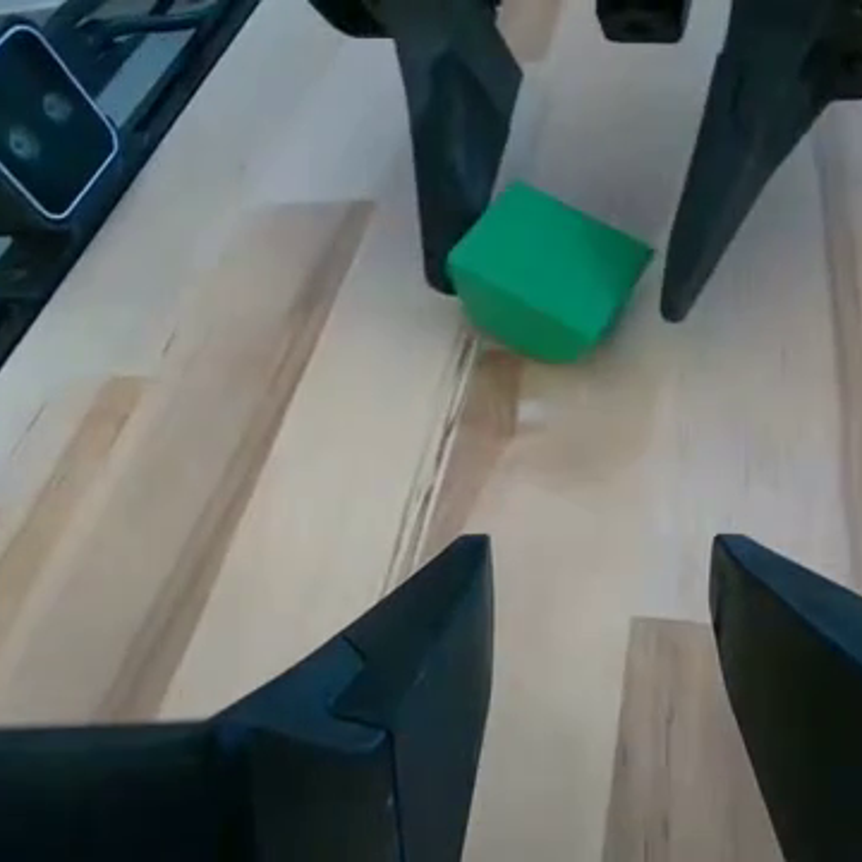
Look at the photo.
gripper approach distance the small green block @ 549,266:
7.7 cm
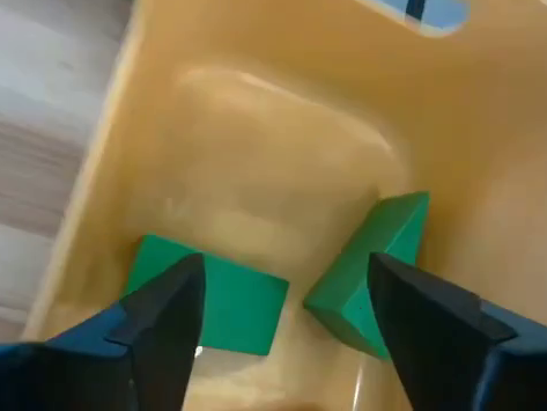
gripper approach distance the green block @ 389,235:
3.4 cm
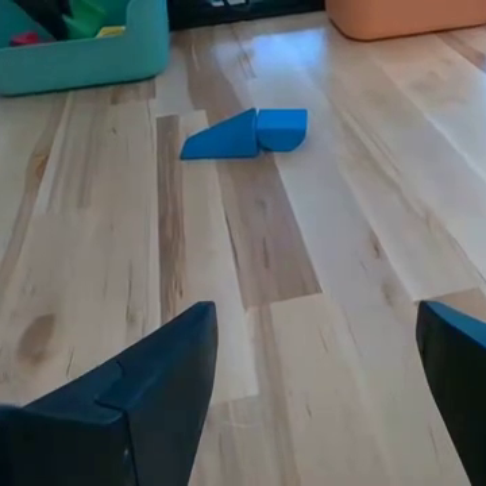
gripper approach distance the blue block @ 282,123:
24.3 cm
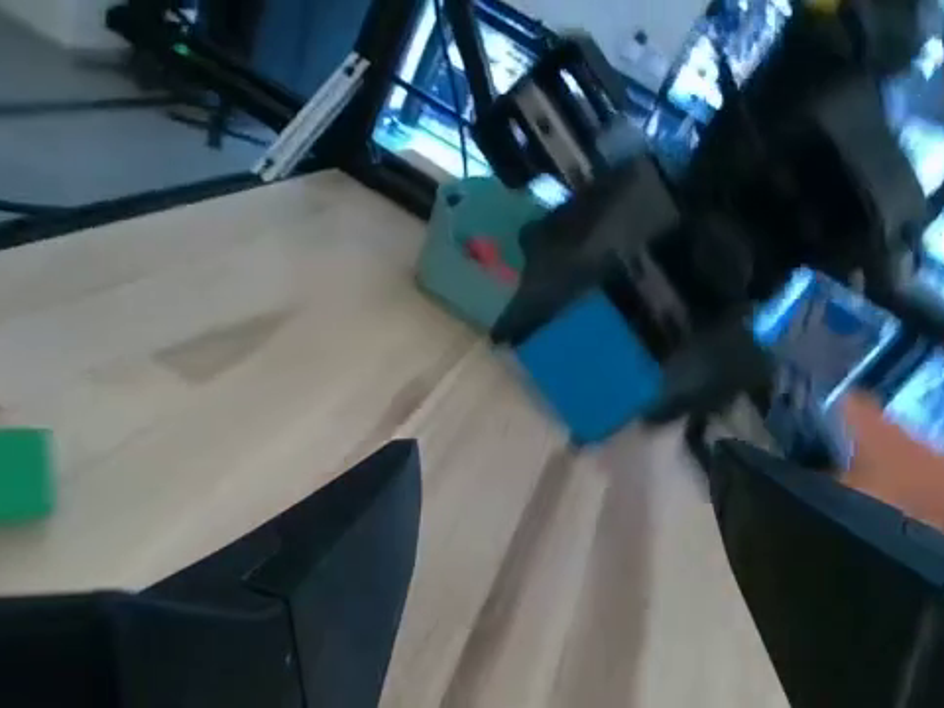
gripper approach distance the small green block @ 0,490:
9.8 cm
